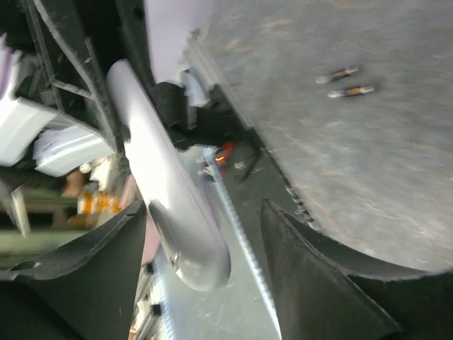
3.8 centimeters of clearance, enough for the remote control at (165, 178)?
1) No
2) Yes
2)
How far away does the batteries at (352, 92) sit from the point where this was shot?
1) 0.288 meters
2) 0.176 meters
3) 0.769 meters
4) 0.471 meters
1)
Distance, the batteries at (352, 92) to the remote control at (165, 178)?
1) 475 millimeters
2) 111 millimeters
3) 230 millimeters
3)
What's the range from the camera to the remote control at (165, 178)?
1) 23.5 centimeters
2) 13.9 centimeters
2)
